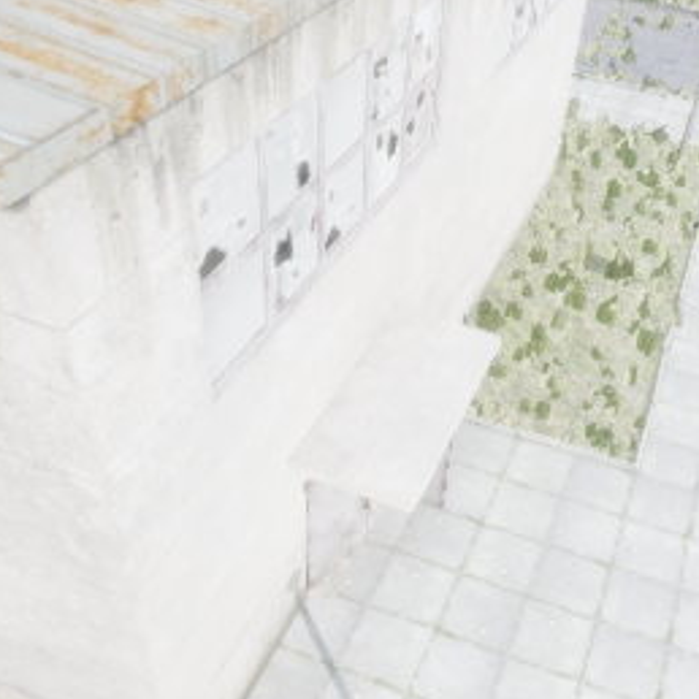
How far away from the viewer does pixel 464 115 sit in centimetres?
1229

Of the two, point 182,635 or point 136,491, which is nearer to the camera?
point 136,491

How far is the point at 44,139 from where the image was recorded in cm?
435

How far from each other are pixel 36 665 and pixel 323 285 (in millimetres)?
4706

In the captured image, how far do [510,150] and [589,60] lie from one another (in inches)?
535

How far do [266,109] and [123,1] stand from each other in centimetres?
161

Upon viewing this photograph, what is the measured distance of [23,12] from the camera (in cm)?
532

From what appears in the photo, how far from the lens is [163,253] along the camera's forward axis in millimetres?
6278

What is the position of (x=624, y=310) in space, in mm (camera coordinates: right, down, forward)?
(5605, -768, 16889)

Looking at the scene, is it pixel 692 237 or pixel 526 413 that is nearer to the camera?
pixel 526 413

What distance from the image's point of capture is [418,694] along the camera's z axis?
10710 mm

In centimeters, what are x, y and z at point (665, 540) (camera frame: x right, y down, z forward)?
(484, 292, 1255)

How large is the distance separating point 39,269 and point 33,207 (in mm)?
418

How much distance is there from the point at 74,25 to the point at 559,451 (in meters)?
10.7

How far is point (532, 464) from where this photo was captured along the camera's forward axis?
1377 centimetres

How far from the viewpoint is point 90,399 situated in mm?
5972

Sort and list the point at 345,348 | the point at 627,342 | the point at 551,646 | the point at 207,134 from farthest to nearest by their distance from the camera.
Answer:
the point at 627,342, the point at 551,646, the point at 345,348, the point at 207,134

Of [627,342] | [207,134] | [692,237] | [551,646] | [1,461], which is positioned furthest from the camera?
[692,237]

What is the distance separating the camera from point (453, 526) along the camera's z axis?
1278cm

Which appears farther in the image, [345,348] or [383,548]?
[383,548]

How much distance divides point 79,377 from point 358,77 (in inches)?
695

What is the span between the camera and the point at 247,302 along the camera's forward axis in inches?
664

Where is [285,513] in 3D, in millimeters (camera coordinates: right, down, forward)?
(-664, 1911, 10111)
